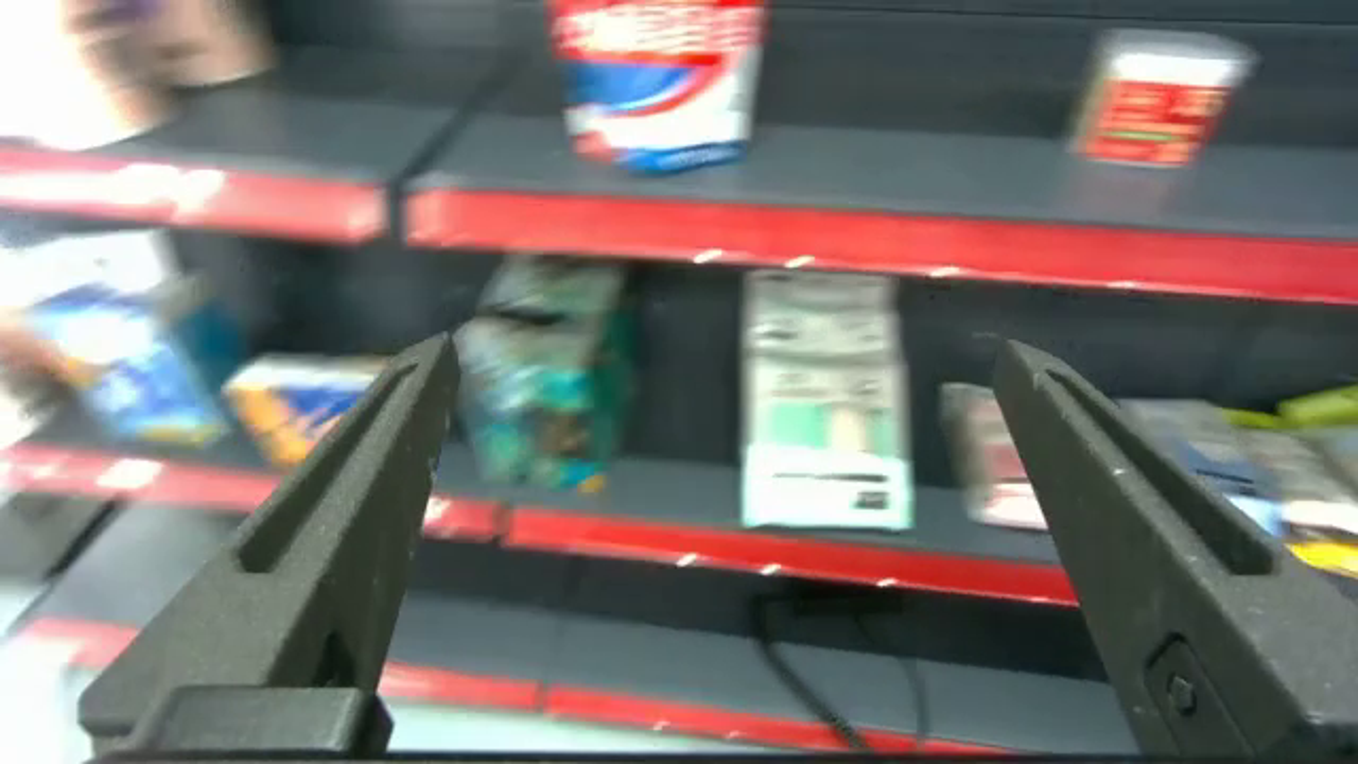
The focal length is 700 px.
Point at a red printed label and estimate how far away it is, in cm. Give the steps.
Location: (1157, 117)
Edge pixels: (1151, 163), (1156, 84)
Apparent span = √((1156 − 1151)² + (163 − 84)²) = 79 px
True span ≈ 5.6 cm
Depth = focal length × true span ÷ apparent span = 700 × 5.6 ÷ 79 = 49.6 cm
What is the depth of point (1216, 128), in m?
0.577
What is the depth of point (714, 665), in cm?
104.9
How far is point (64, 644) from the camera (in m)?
1.245
